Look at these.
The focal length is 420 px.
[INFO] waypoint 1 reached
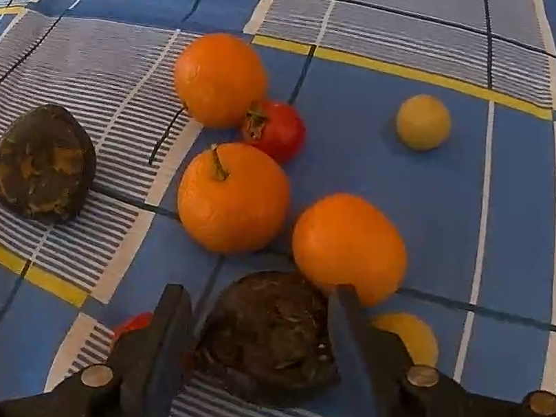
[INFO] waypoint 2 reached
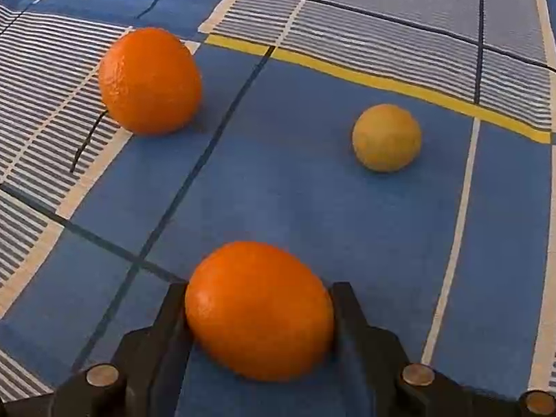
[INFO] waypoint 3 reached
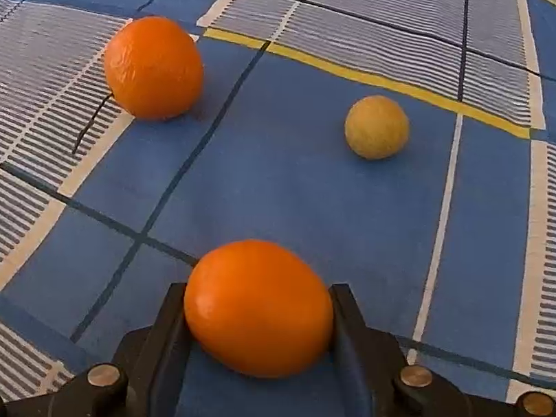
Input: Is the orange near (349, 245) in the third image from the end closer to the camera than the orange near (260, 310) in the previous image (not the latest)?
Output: No
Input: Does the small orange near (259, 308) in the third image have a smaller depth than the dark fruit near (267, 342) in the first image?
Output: Yes
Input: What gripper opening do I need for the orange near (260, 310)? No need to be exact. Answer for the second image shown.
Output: 40 millimeters
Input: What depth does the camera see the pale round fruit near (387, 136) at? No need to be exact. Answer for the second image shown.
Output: 136 millimeters
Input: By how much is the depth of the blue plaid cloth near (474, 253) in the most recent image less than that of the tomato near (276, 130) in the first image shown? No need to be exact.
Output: 30 millimeters
